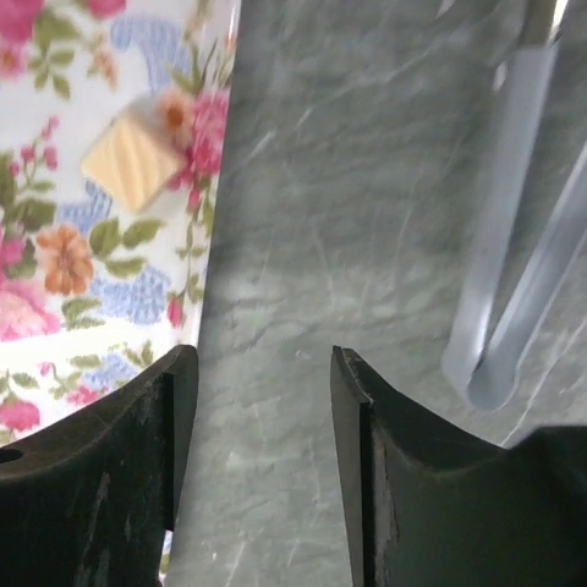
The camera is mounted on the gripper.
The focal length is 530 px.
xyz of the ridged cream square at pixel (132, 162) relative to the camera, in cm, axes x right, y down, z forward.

[-4.8, -4.1, 16.7]

